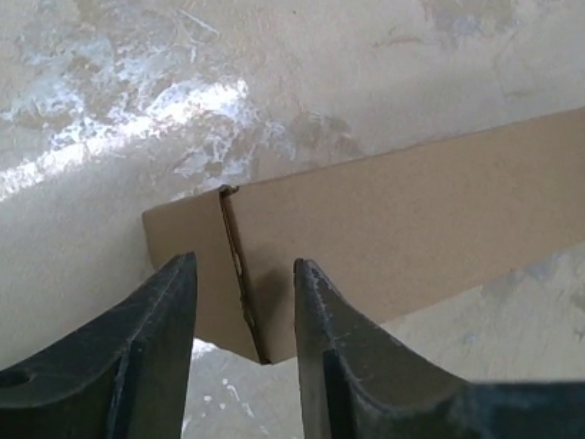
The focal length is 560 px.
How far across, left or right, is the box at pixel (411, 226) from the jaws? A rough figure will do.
right by 5 cm
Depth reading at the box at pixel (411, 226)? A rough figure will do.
approx. 18 cm
